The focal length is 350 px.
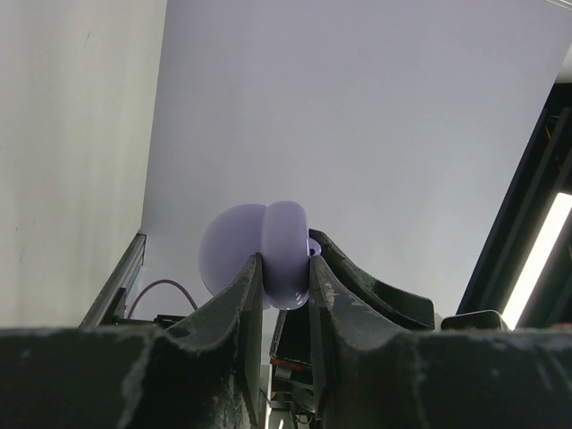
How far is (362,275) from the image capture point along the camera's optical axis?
209 mm

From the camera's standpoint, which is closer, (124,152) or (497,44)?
(124,152)

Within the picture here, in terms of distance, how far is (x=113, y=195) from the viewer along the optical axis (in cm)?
47.6

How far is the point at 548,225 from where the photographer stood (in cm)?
255.9

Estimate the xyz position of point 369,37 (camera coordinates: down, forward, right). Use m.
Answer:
(-0.377, 0.743, 0.167)

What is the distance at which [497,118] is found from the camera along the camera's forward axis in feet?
2.781

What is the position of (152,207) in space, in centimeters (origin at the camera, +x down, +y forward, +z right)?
(-1.3, 77.9, -31.2)

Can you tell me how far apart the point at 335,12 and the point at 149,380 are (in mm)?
818

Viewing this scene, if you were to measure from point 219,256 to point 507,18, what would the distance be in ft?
3.053

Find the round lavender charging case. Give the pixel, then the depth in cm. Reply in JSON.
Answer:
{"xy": [277, 250], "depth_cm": 13.7}

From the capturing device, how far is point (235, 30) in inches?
27.48

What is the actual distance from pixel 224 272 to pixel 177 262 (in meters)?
0.720

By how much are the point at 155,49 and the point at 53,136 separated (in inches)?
15.93

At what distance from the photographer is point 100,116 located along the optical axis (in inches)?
14.24

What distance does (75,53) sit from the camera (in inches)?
10.81

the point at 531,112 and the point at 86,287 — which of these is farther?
the point at 531,112

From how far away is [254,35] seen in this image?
0.706 meters

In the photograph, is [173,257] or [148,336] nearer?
[148,336]
